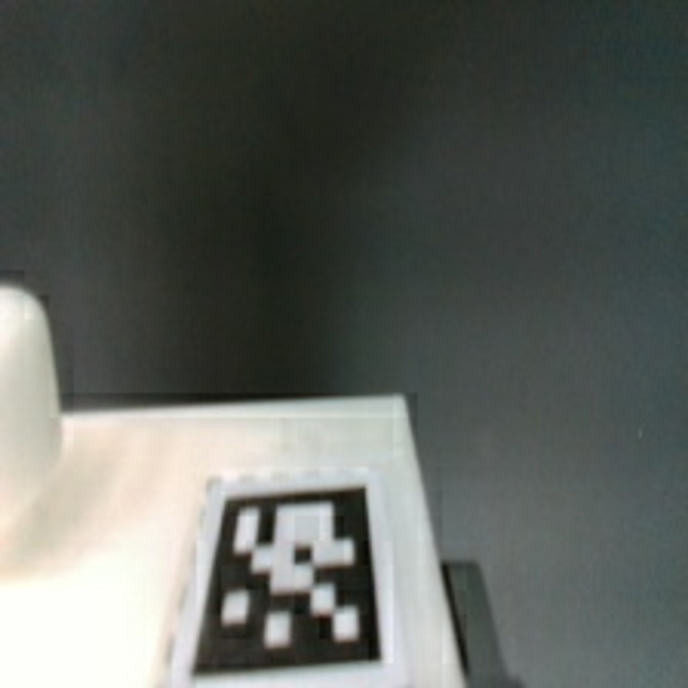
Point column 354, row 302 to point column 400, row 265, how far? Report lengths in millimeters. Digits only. 14
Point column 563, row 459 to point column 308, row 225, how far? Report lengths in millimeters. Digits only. 84
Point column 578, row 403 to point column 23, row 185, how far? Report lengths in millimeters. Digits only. 158
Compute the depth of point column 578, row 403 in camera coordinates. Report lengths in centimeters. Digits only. 14.1
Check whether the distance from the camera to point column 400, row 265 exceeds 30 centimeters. no
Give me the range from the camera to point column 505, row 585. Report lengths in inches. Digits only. 5.9
